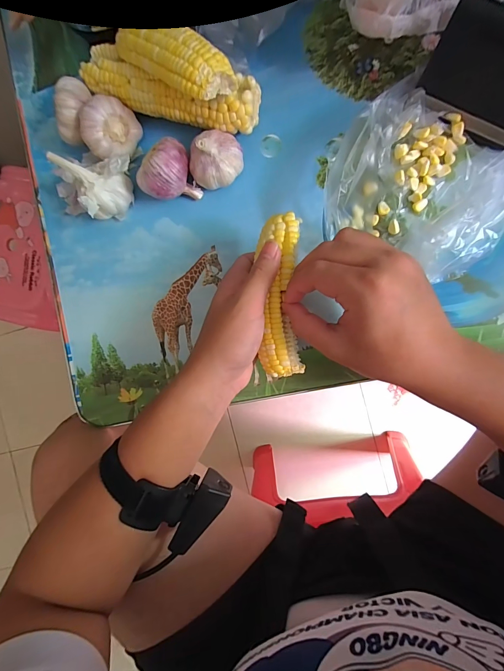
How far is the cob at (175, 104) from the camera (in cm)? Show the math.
Edge pixels: (79, 68), (259, 109)
Real span ≈ 17.8 cm
Apparent span = √((259 − 79)² + (109 − 68)²) = 185 px
Focal length ≈ 320 px
Distance from the camera = focal length × real span ÷ apparent span = 320 × 17.8 ÷ 185 = 30.8 cm
